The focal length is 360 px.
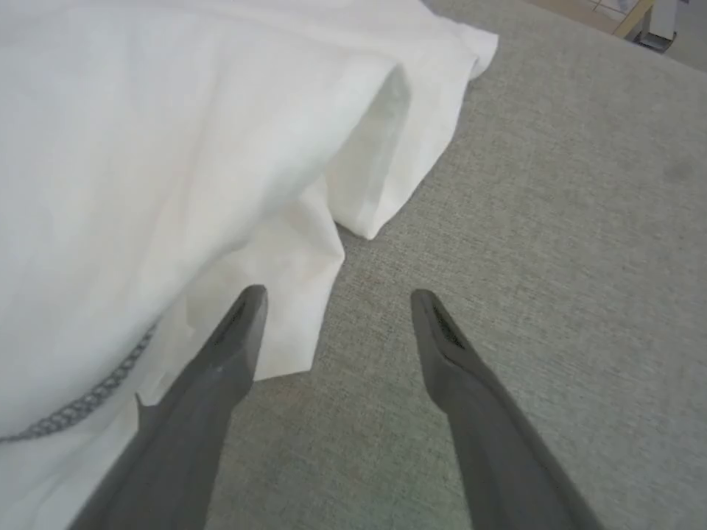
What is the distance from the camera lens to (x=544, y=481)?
0.06 metres

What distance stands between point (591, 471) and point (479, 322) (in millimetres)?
59

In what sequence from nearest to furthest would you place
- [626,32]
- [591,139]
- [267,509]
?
[267,509], [591,139], [626,32]

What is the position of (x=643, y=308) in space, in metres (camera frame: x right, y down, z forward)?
(0.107, 0.016, 0.139)

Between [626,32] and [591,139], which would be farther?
[626,32]

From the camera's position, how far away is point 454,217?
0.14 metres

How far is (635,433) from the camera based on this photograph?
12.6 cm

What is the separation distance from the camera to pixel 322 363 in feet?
0.39

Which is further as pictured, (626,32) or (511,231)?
(626,32)

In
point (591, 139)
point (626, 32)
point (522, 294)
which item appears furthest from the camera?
point (626, 32)

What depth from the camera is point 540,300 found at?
0.14 meters

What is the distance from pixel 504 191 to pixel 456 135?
30 millimetres

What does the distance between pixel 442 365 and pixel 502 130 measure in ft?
0.37

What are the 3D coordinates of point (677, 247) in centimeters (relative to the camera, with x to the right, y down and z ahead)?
(12.8, -0.7, 14.9)

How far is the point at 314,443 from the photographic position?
113mm

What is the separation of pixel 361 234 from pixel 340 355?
4.4cm

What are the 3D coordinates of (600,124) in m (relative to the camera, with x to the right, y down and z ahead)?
(0.107, -0.061, 0.163)

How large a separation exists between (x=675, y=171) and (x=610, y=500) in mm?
134

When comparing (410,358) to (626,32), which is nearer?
(410,358)

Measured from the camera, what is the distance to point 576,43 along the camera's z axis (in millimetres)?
182

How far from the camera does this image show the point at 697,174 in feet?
0.53

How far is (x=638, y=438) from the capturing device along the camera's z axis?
0.412 ft

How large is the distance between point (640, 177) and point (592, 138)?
25mm
